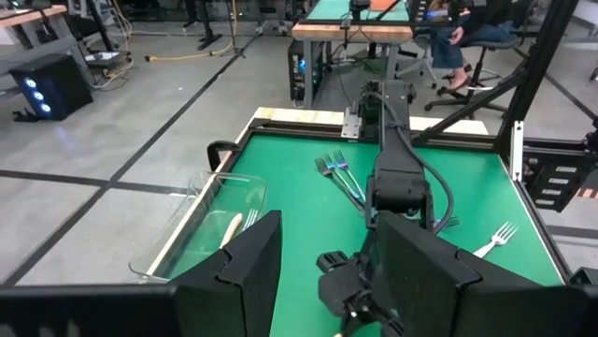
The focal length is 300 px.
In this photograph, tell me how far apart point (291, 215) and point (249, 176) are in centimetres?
17.8

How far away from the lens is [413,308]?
0.079 metres

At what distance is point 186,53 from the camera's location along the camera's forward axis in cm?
396.4

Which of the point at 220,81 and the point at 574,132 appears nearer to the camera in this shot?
the point at 574,132

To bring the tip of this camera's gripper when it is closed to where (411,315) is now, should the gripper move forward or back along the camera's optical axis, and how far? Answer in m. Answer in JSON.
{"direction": "back", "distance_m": 0.029}

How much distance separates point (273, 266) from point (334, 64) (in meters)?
3.072

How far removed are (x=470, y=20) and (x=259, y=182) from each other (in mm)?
2194

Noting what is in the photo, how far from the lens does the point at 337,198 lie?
0.713 metres

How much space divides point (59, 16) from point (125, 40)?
1703 millimetres

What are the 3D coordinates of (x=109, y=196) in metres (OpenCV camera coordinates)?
(-1.251, 0.160, 1.952)

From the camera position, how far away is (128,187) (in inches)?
78.85

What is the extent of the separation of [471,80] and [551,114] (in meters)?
0.718

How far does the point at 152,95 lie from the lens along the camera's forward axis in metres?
3.081

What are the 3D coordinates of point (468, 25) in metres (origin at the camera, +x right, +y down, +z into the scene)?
(1.197, -1.047, 2.157)

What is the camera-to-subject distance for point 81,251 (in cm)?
161.6

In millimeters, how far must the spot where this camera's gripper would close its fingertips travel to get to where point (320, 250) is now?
512

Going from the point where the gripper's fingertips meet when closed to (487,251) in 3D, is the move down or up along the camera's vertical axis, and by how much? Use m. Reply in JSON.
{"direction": "down", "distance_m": 0.135}

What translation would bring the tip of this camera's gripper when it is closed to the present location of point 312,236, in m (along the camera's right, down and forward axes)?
(0.011, 0.116, 0.521)

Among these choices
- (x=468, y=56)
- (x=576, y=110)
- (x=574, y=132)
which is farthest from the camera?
(x=468, y=56)

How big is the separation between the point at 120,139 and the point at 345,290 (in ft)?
8.611

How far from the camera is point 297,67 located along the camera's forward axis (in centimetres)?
266.9

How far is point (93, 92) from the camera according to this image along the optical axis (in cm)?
318.1

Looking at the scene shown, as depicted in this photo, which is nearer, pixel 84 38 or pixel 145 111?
pixel 145 111

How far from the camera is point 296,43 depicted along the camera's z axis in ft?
8.987

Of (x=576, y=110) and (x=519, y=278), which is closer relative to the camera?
(x=519, y=278)

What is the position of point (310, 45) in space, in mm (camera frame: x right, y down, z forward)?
(59, -871, 2091)

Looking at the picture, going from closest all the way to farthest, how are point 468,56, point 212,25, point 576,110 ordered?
1. point 576,110
2. point 468,56
3. point 212,25
